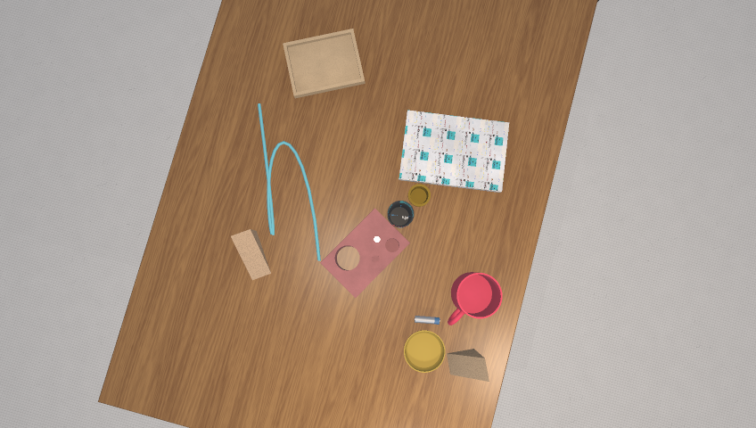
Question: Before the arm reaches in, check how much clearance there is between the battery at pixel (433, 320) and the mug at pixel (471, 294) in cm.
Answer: 2 centimetres

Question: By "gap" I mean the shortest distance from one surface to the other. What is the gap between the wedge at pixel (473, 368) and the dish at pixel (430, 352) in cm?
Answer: 1 centimetre

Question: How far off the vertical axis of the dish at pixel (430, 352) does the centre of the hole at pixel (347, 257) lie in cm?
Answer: 24 centimetres

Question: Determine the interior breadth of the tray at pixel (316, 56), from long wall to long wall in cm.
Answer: 10 centimetres

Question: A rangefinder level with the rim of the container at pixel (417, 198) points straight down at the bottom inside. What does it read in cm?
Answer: 2 centimetres

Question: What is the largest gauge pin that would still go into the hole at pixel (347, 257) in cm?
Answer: 5 centimetres

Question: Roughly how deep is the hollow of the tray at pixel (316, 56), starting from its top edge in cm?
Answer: 1 centimetre

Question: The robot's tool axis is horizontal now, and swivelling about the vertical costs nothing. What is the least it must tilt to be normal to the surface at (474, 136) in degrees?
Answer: 90°

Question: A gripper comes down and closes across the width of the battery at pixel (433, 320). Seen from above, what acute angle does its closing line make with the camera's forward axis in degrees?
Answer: 5°

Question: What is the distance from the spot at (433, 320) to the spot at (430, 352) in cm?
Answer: 7 centimetres

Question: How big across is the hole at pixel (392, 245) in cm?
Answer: 3 centimetres

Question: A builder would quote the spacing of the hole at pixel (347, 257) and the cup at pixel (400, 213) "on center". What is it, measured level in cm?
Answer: 14 centimetres

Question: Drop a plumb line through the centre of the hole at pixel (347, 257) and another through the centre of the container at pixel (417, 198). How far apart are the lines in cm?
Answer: 19 centimetres

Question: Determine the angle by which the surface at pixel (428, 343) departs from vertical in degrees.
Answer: 90°

